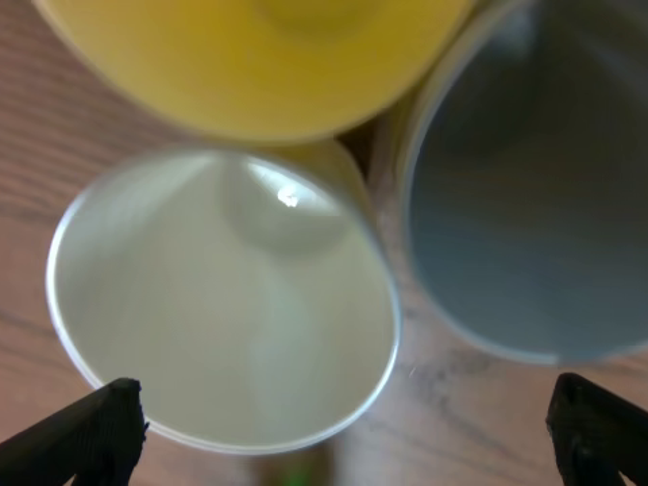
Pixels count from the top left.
Which is nearer in depth, pixel (331, 450) or pixel (139, 155)?
Answer:
pixel (139, 155)
Which is nearer in depth, pixel (326, 23) or pixel (535, 343)?
Answer:
pixel (535, 343)
Which is nearer in depth, pixel (16, 398) or pixel (66, 304)?
Answer:
pixel (66, 304)
Let me know the depth of pixel (8, 266). Report lengths in centimeters.
Answer:
19.8
How much is the distance from pixel (8, 266) to pixel (535, 343) (centimeters)?
Answer:
21.4
Straight-line distance, pixel (139, 155) to pixel (66, 304) (centimeters)?
Answer:
8.5
